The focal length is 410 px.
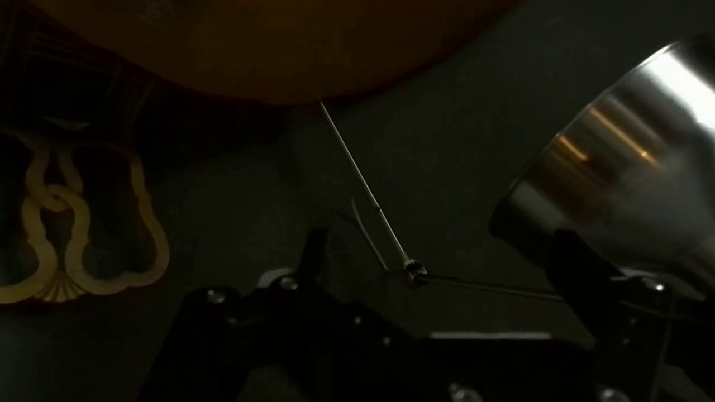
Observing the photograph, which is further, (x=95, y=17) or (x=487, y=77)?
(x=487, y=77)

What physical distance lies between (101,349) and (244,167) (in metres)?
0.56

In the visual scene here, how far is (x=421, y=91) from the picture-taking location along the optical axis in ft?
3.69

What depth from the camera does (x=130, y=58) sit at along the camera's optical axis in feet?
2.35

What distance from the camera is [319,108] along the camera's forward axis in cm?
102.6

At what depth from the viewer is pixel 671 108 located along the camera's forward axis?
0.750ft

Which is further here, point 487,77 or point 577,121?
point 487,77

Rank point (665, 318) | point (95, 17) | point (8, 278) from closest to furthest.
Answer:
point (665, 318), point (95, 17), point (8, 278)

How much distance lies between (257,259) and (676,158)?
972 mm

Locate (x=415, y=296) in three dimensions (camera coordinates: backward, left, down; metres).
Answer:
(-0.980, -0.131, 0.226)

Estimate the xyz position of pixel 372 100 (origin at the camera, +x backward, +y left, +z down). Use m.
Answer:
(-1.116, -0.034, -0.279)

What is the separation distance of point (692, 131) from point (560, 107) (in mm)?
920

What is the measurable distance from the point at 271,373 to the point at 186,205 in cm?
51.6

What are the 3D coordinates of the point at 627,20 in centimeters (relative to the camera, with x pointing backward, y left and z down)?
(-108.6, -70.5, -48.1)

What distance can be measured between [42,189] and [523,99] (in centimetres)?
117.9

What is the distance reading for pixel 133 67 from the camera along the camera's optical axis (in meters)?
0.76

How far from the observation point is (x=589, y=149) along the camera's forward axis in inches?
9.49

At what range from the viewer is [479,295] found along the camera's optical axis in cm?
96.0

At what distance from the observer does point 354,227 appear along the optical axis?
1.06 meters

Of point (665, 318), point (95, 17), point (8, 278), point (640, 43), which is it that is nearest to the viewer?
point (665, 318)

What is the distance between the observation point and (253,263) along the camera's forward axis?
1.07 meters

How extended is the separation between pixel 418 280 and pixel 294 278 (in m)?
0.70

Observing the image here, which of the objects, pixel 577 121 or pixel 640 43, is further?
pixel 640 43
